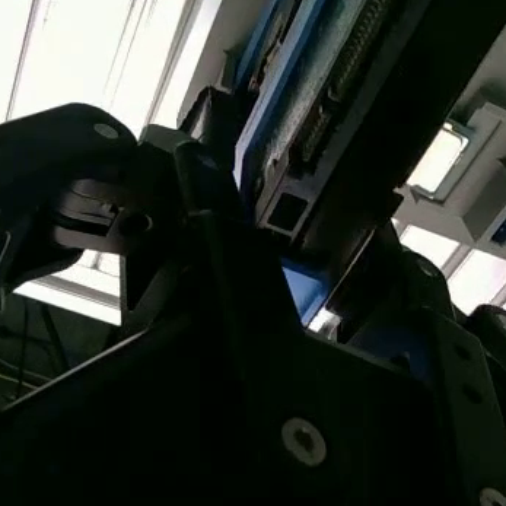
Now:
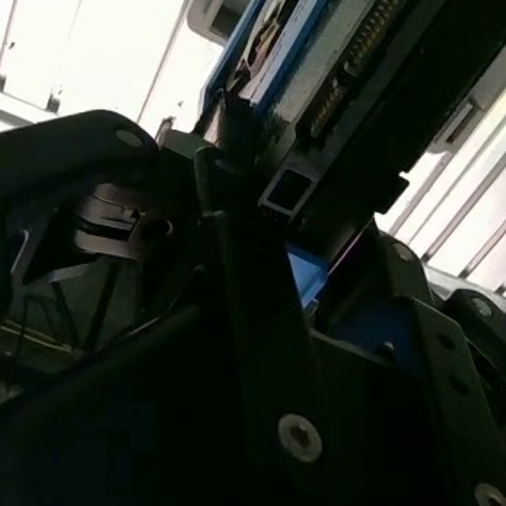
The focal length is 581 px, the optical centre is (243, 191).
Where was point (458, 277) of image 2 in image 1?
out of view
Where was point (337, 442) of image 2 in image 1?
on the gripper
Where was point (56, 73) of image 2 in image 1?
out of view
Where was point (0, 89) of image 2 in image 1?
out of view
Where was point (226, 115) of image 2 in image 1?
moved
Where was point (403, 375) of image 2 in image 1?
on the gripper
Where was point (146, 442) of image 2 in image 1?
on the gripper
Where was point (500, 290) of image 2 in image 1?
out of view
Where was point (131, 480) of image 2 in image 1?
on the gripper
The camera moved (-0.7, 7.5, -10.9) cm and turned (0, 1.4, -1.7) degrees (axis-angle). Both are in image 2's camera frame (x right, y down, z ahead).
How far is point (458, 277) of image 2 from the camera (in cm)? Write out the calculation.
Match in image 1: out of view, so can't triangulate
Estimated depth ~ 49.5 cm
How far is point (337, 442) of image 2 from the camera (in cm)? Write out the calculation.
Match in image 1: it moves with the camera, so can't triangulate
Estimated depth ~ 6.7 cm
